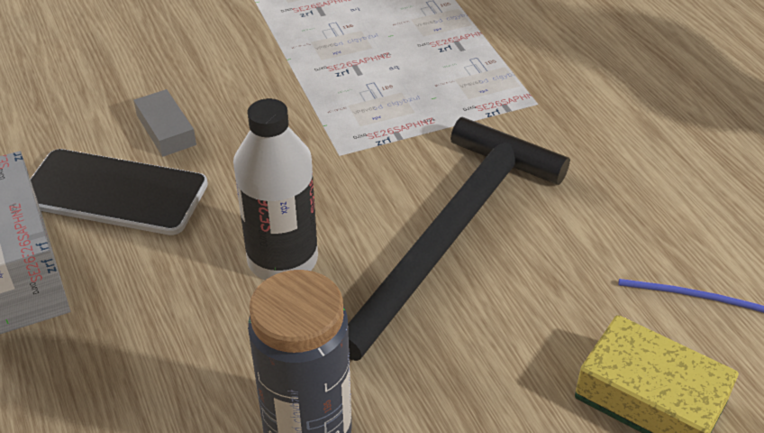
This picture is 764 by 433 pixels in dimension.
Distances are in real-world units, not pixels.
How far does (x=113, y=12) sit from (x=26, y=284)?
0.44 m

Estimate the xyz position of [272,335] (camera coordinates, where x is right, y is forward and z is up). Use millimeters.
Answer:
(-67, 629, -73)

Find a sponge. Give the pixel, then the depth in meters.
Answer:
[653,382], 0.732 meters

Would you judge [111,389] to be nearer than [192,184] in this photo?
Yes

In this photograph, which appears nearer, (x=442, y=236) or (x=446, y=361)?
(x=446, y=361)

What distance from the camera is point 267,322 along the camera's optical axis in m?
0.64

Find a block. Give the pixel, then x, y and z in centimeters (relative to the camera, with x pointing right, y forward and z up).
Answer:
[165,123], at (-20.5, 96.6, 8.8)

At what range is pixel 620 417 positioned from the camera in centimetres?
74.9

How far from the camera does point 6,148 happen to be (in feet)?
3.19

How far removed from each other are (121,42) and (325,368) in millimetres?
577

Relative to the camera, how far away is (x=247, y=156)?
0.77 m

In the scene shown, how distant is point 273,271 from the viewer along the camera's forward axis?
0.84 metres

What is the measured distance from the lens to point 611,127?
39.03 inches

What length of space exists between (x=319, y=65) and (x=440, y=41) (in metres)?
0.13

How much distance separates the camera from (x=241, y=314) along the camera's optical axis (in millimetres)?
826

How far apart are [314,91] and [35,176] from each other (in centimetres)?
28.2

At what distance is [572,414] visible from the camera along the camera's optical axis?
2.486 ft

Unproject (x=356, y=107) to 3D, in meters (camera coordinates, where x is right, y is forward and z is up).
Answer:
(-0.025, 1.013, 0.108)
